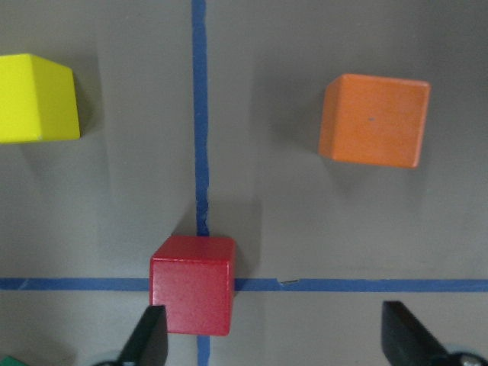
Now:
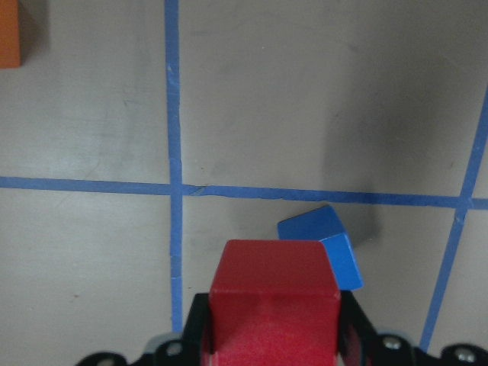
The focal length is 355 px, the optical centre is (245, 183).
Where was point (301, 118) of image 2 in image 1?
out of view
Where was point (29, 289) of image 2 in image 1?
out of view
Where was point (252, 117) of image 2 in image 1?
out of view
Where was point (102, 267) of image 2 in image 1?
out of view
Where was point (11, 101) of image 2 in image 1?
[370, 196]
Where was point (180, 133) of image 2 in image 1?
out of view
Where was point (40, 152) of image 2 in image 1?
[392, 250]
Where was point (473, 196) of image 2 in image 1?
out of view
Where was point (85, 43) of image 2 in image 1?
[460, 134]
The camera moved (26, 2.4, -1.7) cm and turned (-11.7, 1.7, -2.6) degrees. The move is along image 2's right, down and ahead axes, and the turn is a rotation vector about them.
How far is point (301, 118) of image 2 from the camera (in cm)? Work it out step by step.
In image 1: out of view, so can't triangulate
Depth ~ 27.0 cm
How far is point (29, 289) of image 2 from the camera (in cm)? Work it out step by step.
In image 1: out of view, so can't triangulate
Depth ~ 32.4 cm
